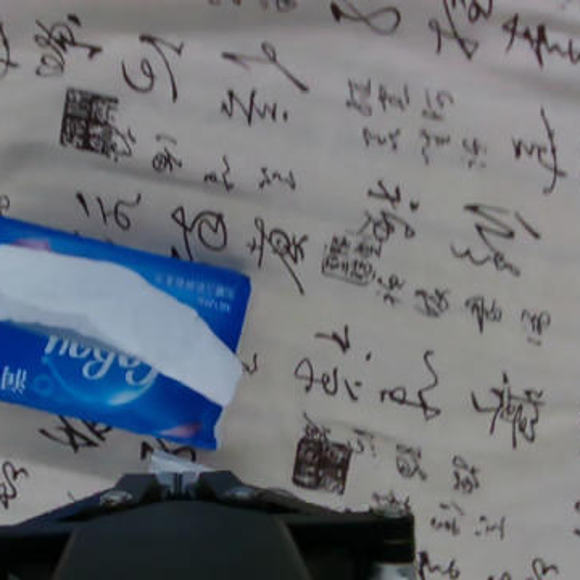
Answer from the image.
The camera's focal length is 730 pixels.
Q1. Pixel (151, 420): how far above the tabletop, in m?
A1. ~0.046 meters.

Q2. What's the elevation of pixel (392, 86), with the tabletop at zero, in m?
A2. ~0.000 meters.

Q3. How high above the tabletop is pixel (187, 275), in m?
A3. ~0.041 meters.

